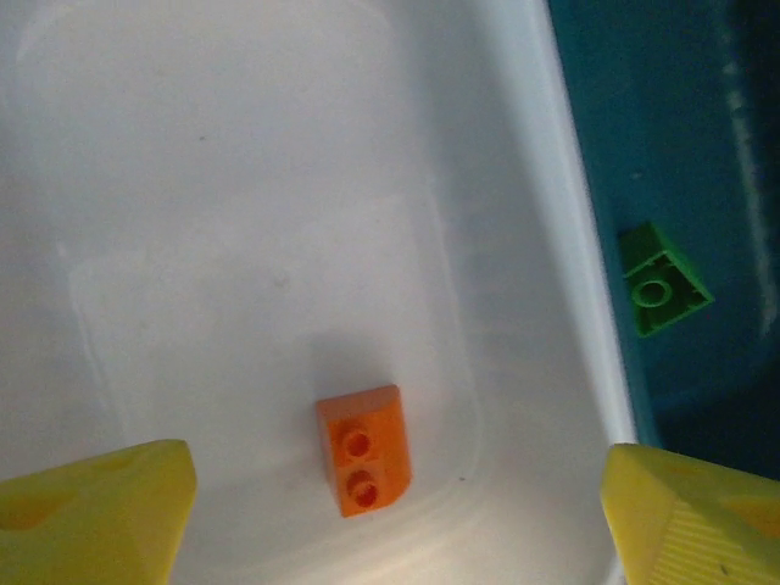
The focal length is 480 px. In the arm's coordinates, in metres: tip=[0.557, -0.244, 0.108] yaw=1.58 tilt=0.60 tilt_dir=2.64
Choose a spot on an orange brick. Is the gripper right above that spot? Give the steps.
Orange brick: pixel (362, 450)
Spot straight below the gripper: (333, 405)
Offset right in the image ≈ 0.008 m
Offset up in the image ≈ -0.013 m
Image right, in the arm's axes = (cos(yaw), sin(yaw)) = (cos(1.58), sin(1.58)) = (-0.009, 1.000)
Image up, in the arm's axes = (-sin(yaw), cos(yaw)) = (-1.000, -0.009)
Move = offset right × image right + offset up × image up = 0.008 × (-0.009, 1.000) + (-0.013) × (-1.000, -0.009) = (0.013, 0.008) m
New position = tip + move = (0.557, -0.244) + (0.013, 0.008) = (0.570, -0.236) m
Distance to move = √(0.013² + 0.008²) = 0.015 m
Lined up (within 0.02 m)? 0.015 < 0.02, so yes
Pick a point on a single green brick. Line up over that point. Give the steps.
Single green brick: pixel (658, 278)
Spot straight below the gripper: (333, 405)
Offset right in the image ≈ 0.128 m
Offset up in the image ≈ 0.044 m
Image right, in the arm's axes = (cos(yaw), sin(yaw)) = (cos(1.58), sin(1.58)) = (-0.009, 1.000)
Image up, in the arm's axes = (-sin(yaw), cos(yaw)) = (-1.000, -0.009)
Move = offset right × image right + offset up × image up = 0.128 × (-0.009, 1.000) + 0.044 × (-1.000, -0.009) = (-0.045, 0.128) m
New position = tip + move = (0.557, -0.244) + (-0.045, 0.128) = (0.512, -0.116) m
Distance to move = √((-0.045)² + 0.128²) = 0.136 m
Lined up before moving (within 0.02 m)? 0.136 ≥ 0.02, so no
